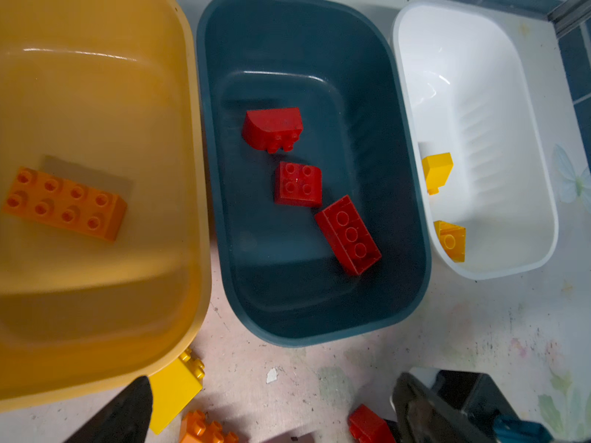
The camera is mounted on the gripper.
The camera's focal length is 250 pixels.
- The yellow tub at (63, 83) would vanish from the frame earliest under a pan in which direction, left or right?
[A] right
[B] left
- A
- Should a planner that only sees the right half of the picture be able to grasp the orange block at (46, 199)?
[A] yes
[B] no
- B
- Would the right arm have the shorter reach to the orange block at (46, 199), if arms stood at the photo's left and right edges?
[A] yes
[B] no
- B
